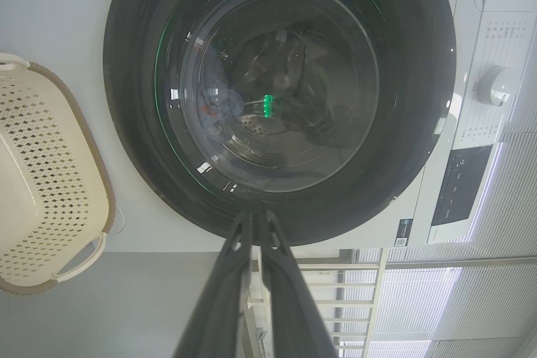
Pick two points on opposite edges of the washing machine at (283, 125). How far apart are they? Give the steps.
Physical size ~ 64.9 cm
Edge pixels: (114, 125), (502, 125)
Size in the image = 502 - 114 = 388 px
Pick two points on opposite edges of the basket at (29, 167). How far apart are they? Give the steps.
Physical size ~ 31.3 cm
Edge pixels: (29, 63), (29, 293)
Size in the image = 293 - 63 = 230 px
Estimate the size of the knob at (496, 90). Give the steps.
Physical size ~ 5.9 cm
Edge pixels: (494, 105), (501, 66)
Size in the image = sqrt((501 - 494)**2 + (105 - 66)**2) = 40 px
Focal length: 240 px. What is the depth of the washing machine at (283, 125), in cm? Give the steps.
Distance = focal length * physical size / size in the image = 240 * 64.9 / 388 = 40.1 cm
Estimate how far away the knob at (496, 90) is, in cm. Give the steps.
Distance = focal length * physical size / size in the image = 240 * 5.9 / 40 = 35.4 cm
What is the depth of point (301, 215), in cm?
42.3
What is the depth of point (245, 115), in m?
0.43
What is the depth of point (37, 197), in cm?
45.2
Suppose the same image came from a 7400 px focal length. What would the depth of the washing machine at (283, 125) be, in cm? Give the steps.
Distance = focal length * physical size / size in the image = 7400 * 64.9 / 388 = 1237.8 cm
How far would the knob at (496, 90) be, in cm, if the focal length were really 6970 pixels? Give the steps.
Distance = focal length * physical size / size in the image = 6970 * 5.9 / 40 = 1028.1 cm
